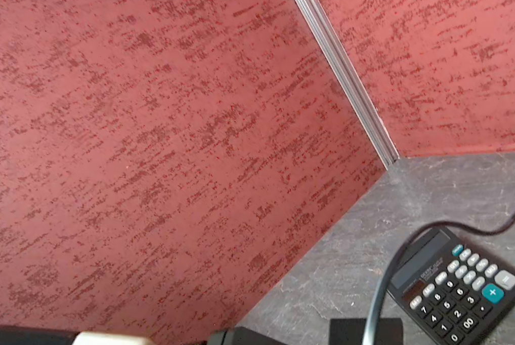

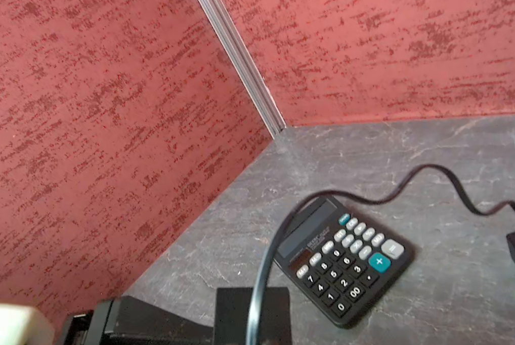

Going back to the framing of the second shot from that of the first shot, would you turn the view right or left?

Right.

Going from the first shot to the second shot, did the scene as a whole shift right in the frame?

No.

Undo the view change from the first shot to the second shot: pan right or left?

Left.

